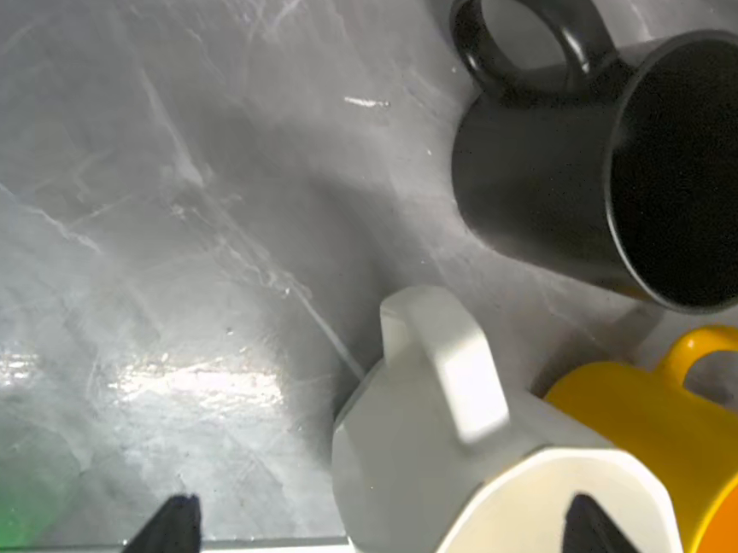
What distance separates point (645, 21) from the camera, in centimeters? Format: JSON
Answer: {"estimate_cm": 25.9}
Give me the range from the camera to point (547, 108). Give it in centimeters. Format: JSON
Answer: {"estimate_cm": 18.4}
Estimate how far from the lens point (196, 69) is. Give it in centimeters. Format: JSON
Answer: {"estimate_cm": 20.5}
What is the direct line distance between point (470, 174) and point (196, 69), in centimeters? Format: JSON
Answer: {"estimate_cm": 11.3}
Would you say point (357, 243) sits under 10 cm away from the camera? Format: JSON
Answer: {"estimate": false}
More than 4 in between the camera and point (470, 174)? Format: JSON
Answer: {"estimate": true}
